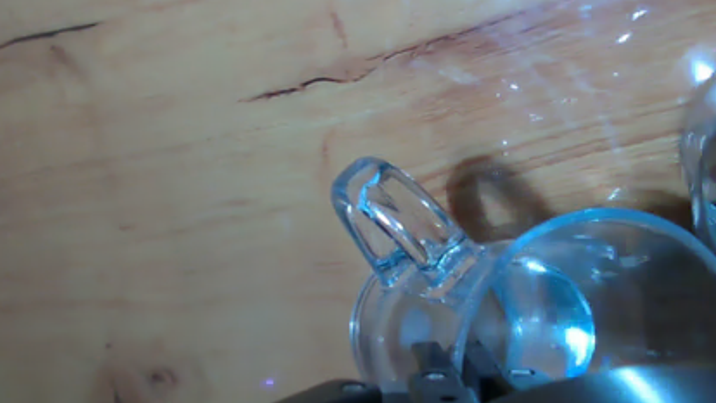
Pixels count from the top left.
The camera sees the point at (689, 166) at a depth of 38.1 cm.
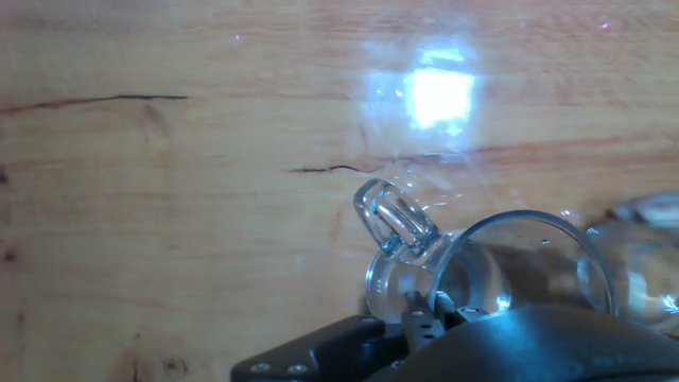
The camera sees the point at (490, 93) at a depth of 36.3 cm.
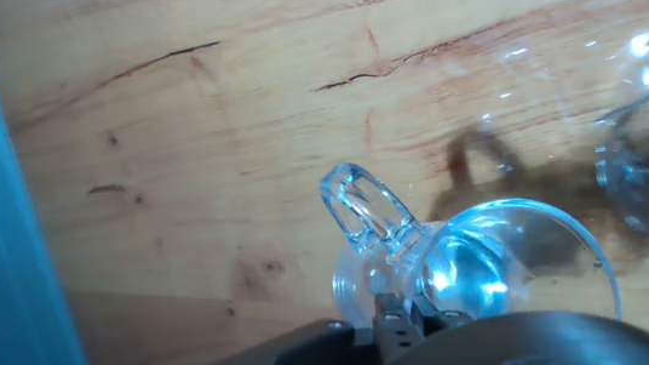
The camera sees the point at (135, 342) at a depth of 59.4 cm.
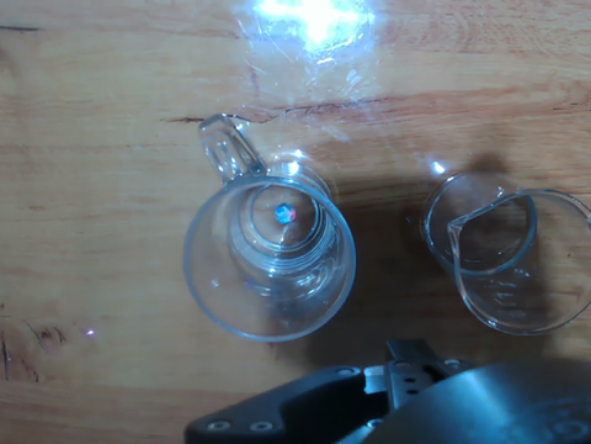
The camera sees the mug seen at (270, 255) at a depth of 40.8 cm.
